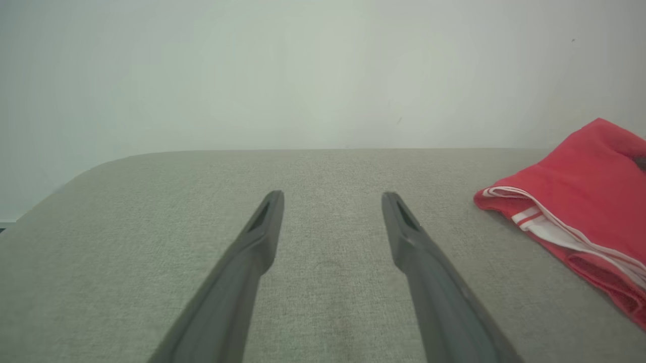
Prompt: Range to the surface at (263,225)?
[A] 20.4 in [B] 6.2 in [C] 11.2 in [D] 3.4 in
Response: D

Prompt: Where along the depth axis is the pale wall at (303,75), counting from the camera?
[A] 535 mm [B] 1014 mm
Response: A

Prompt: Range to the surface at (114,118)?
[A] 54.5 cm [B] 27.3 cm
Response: A

